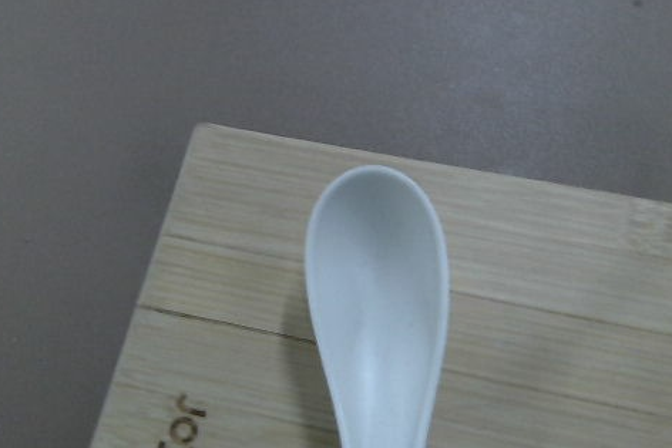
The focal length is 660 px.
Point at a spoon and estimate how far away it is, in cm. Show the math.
Location: (376, 258)
Endpoints: (323, 364), (440, 364)
Size in pixels = 440 - 323 = 117 px
Actual size ≈ 2.7 cm
Depth = focal length · actual size / size in pixels = 660 · 2.7 / 117 = 15.2 cm
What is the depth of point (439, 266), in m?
0.165
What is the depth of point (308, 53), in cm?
26.1
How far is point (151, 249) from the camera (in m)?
0.233
